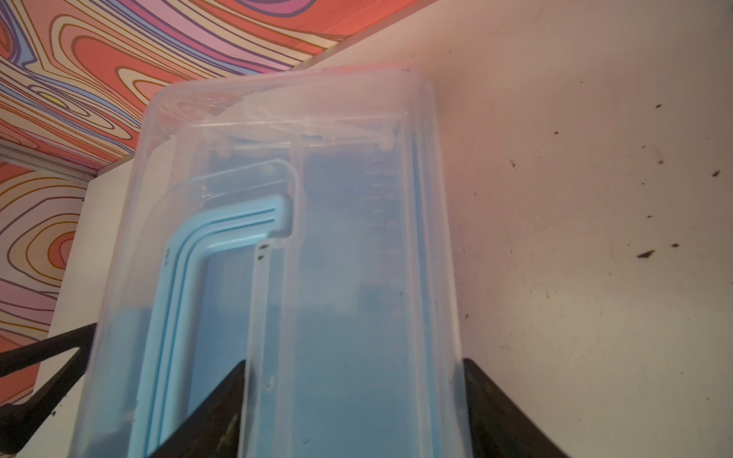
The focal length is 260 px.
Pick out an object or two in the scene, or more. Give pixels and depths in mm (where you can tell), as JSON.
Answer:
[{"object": "blue handle", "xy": [178, 278], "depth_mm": 104}, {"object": "clear lid", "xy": [348, 237]}]

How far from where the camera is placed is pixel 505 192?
7.48 inches

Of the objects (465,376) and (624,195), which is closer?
(465,376)

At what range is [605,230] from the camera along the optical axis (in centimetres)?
15.9

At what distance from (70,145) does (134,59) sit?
38.6cm

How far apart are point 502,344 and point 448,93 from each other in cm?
19.6

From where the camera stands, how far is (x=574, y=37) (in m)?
0.192

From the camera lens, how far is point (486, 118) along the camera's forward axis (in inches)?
8.22

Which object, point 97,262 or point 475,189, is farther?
point 97,262

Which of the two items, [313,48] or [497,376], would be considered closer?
[497,376]

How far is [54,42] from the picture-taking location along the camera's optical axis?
0.357 metres

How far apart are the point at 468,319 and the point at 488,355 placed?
2.4 cm

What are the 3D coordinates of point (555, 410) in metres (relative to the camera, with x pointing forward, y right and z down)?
(0.151, 0.121, 0.101)

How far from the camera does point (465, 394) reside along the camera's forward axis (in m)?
0.086

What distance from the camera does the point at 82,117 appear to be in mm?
496

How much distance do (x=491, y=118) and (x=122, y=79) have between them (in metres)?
0.544

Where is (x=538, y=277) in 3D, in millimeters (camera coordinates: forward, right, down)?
(169, 124, 30)

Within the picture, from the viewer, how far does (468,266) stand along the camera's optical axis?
0.626ft
